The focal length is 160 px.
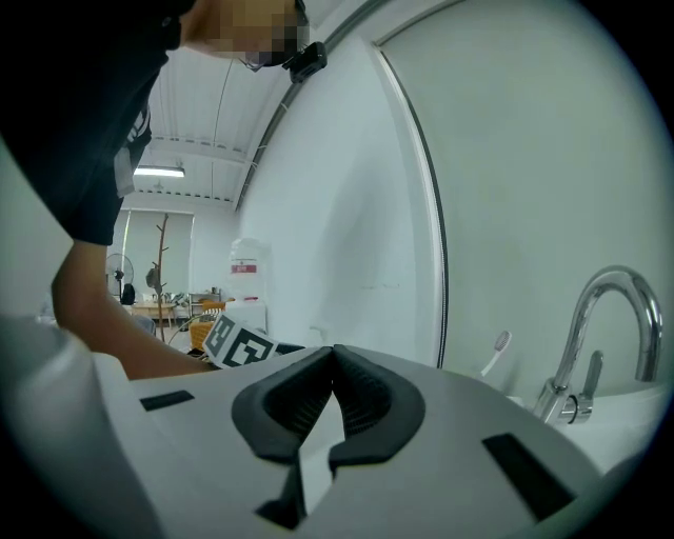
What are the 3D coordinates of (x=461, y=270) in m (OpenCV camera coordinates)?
(0.319, 0.009, 0.349)

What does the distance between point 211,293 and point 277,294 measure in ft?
9.134

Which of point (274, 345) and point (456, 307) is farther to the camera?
point (456, 307)

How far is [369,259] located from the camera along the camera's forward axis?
0.404 meters

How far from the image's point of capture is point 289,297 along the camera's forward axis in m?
0.776

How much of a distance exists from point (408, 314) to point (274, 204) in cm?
108.7

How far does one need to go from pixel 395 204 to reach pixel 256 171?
231.5 centimetres

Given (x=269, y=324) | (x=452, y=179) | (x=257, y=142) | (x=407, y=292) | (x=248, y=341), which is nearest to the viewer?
(x=248, y=341)

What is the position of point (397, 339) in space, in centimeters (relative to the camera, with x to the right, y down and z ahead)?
(13.5, 16.5, 32.9)

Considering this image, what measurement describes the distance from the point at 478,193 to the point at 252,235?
1857mm

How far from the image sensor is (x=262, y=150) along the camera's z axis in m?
1.699

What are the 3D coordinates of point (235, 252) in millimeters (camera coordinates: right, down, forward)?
(-724, -101, 1016)

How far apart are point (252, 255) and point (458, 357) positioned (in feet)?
4.076

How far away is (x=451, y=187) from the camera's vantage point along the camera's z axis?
1.201 ft

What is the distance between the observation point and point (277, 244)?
0.935 meters

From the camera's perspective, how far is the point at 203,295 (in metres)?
2.554

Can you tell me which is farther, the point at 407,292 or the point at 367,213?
the point at 367,213

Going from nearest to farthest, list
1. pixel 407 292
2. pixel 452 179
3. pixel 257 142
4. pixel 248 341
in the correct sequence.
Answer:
pixel 248 341 < pixel 407 292 < pixel 452 179 < pixel 257 142

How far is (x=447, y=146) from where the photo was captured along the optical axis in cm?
35.9

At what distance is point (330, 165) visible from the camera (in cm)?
54.8

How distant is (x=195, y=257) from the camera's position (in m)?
2.613

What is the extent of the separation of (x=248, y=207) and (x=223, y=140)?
0.998 metres

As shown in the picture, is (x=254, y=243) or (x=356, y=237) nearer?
(x=356, y=237)
